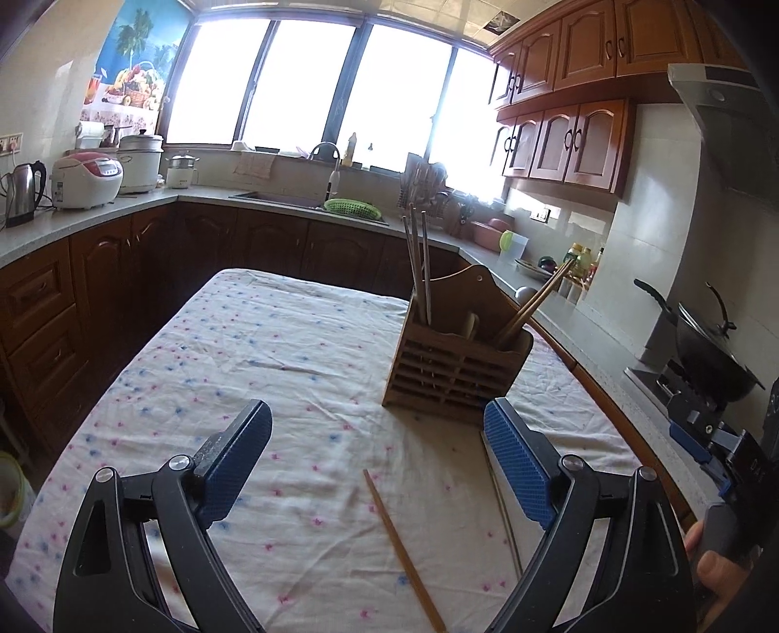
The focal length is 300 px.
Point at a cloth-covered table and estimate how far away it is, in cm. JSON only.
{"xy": [273, 351], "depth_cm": 39.6}
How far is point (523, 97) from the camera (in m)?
1.108
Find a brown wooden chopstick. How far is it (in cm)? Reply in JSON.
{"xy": [399, 547], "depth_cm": 19.4}
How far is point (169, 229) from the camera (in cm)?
117.4
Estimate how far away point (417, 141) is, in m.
1.788
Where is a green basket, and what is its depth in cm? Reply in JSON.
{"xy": [352, 207], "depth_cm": 137.2}
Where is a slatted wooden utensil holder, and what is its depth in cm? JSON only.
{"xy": [455, 363], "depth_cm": 32.0}
